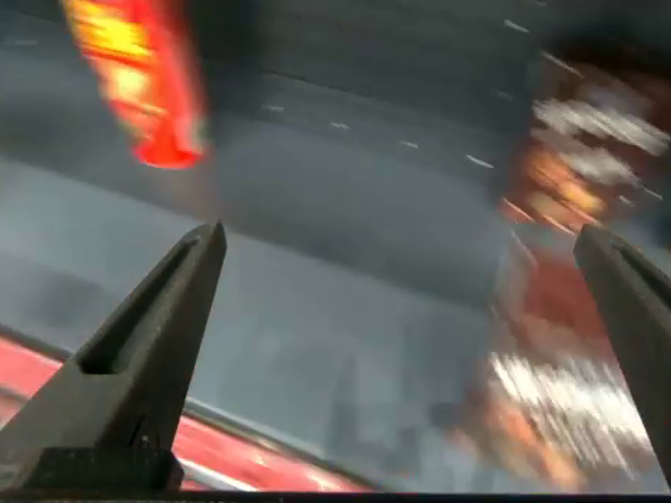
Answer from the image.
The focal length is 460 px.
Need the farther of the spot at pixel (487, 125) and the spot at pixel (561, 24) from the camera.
spot at pixel (487, 125)
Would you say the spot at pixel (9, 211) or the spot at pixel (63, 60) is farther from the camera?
spot at pixel (63, 60)
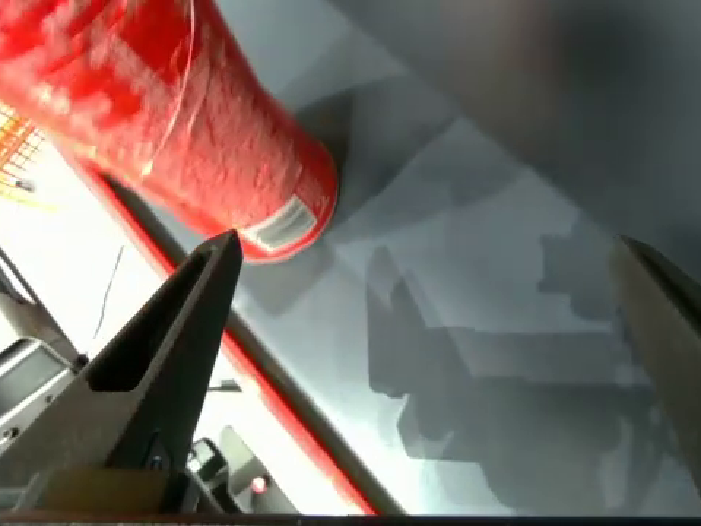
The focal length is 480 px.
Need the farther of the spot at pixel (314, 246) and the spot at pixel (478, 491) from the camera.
spot at pixel (314, 246)
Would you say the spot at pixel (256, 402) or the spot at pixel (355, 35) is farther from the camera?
spot at pixel (355, 35)
